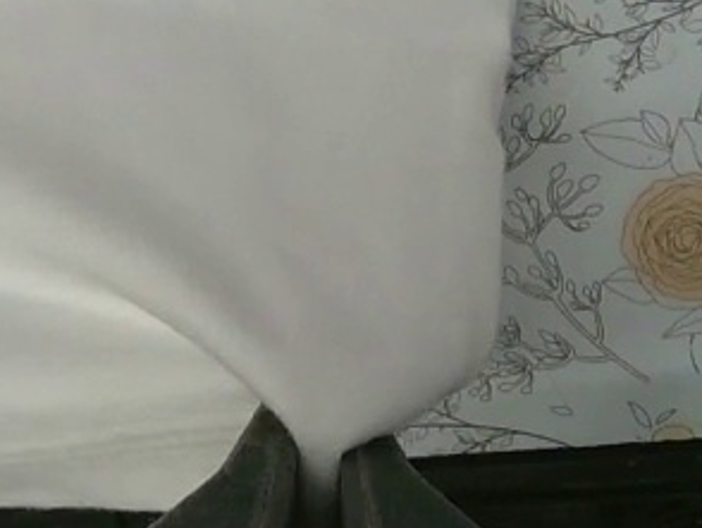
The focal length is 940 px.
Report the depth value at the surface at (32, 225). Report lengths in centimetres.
Approx. 27.0 centimetres.
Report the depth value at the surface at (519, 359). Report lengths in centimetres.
Approx. 30.1 centimetres.
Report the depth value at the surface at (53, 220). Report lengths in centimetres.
Approx. 26.9 centimetres.
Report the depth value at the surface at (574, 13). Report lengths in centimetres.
Approx. 26.8 centimetres.
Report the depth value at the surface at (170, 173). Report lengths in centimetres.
Approx. 26.7 centimetres.
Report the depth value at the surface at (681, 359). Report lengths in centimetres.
Approx. 28.7 centimetres.
